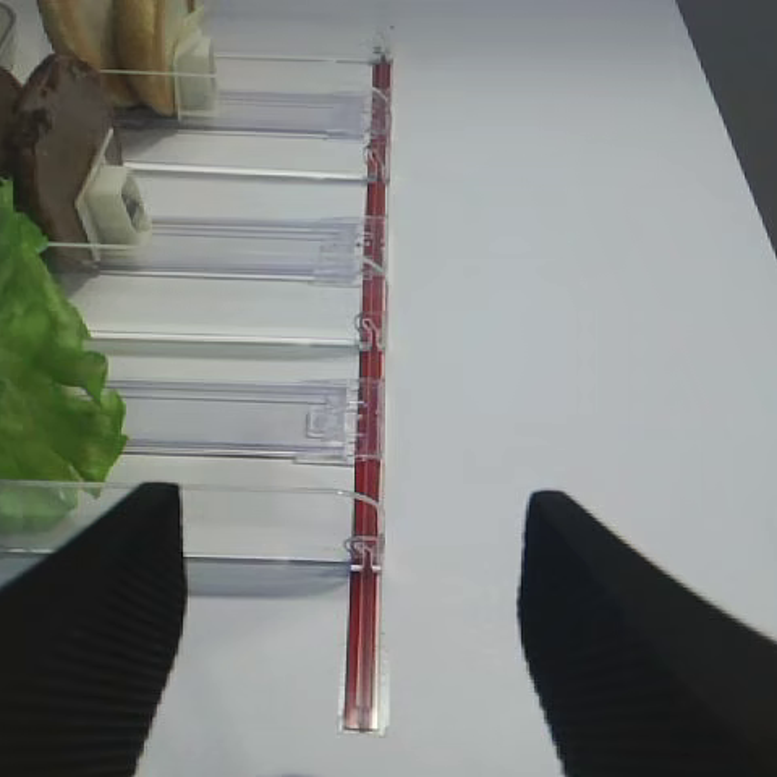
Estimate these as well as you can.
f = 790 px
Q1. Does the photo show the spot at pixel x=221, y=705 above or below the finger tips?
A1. below

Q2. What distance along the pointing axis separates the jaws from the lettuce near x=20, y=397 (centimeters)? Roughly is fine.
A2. 15cm

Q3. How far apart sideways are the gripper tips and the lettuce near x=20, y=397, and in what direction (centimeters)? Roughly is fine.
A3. left 12cm

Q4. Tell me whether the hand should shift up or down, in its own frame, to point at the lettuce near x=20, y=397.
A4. down

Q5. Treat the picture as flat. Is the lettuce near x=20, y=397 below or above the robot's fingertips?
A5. above

